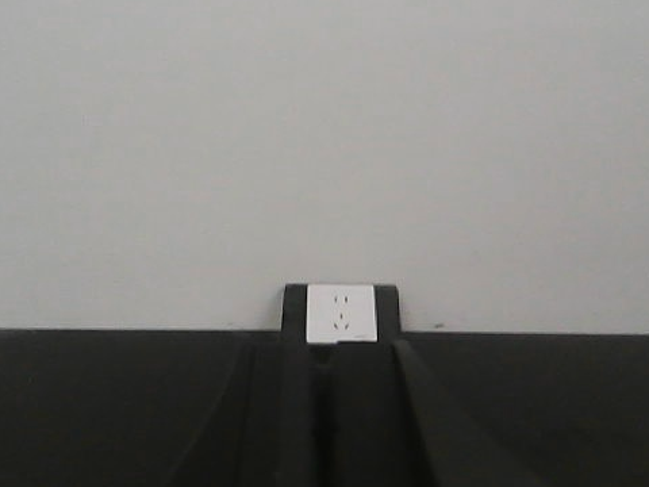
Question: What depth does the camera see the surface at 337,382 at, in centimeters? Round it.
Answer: around 10 centimeters

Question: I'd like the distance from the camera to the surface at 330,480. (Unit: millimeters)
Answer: around 84 millimeters

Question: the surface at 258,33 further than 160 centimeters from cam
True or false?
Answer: false

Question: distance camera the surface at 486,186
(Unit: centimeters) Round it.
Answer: around 81 centimeters

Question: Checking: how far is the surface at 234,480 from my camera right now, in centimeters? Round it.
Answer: around 8 centimeters

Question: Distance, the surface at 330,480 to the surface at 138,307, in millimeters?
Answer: around 828 millimeters

